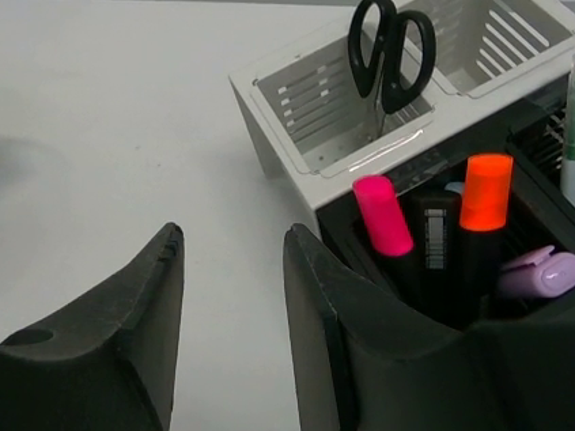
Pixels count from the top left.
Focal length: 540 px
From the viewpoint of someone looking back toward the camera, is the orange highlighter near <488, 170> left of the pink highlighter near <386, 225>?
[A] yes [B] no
A
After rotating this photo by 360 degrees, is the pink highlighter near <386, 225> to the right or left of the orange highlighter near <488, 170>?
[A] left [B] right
A
